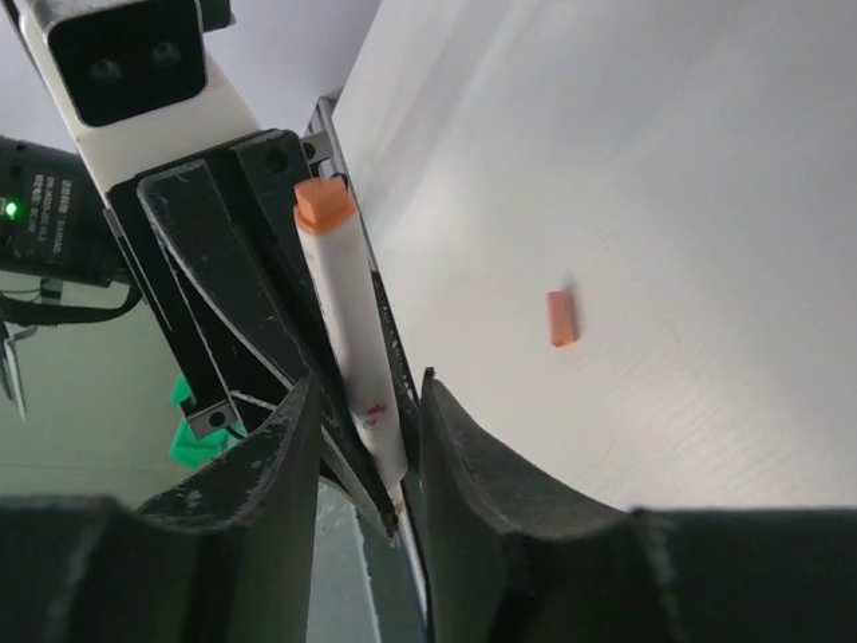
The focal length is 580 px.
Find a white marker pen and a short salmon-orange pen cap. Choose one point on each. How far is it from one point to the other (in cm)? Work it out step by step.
White marker pen: pixel (332, 237), depth ≈ 11.2 cm
Short salmon-orange pen cap: pixel (324, 204), depth ≈ 11.0 cm
Gap in the image plane ≈ 0.6 cm
Depth gap = 11.2 - 11.0 = 0.2 cm
Total distance = sqrt(gap in the image plane^2 + depth gap^2) = sqrt(0.6^2 + 0.2^2) = 0.6 cm
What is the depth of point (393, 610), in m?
0.427
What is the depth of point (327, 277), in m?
0.118
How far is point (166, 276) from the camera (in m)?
0.185
